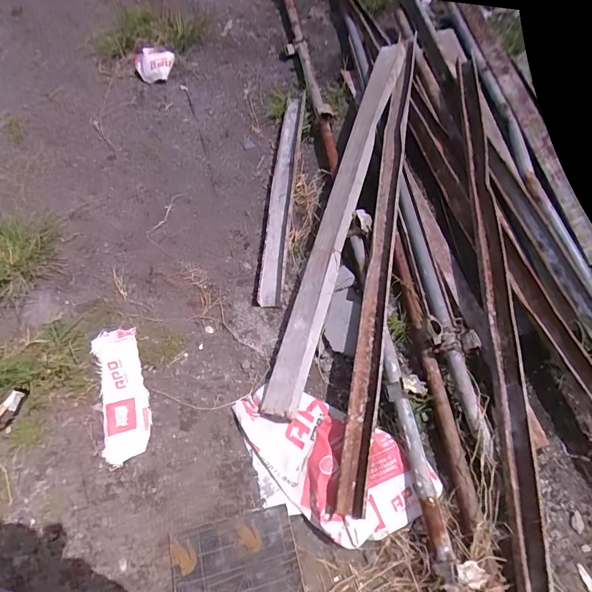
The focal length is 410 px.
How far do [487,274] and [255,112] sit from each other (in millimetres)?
1224

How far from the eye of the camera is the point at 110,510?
3.669ft

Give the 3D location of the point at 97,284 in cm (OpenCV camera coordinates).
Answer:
(-69.1, -4.1, 143.1)

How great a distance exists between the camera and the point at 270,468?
3.805ft

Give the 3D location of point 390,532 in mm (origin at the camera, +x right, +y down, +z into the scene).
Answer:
(248, 625, 1086)

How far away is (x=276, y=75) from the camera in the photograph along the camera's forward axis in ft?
6.51

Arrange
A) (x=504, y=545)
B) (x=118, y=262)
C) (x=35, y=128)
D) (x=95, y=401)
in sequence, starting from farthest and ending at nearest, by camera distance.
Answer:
(x=35, y=128) > (x=118, y=262) > (x=95, y=401) > (x=504, y=545)

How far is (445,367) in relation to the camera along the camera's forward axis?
4.075 ft

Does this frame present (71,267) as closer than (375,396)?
No

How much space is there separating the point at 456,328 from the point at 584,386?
1.395ft

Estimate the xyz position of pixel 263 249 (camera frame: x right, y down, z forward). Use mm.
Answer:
(-118, -168, 1476)

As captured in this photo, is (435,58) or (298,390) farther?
(435,58)

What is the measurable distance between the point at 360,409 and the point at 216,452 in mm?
432

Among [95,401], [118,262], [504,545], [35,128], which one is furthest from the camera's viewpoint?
[35,128]

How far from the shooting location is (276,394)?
1.23 m

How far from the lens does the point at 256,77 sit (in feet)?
6.49

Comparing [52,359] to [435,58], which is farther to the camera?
[435,58]

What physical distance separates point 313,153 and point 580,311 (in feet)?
3.70

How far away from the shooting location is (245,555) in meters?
1.05

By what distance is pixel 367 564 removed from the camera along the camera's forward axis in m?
1.06

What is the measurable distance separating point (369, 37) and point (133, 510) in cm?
200.2

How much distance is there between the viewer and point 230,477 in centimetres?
114.9

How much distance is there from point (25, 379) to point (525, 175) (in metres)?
1.88
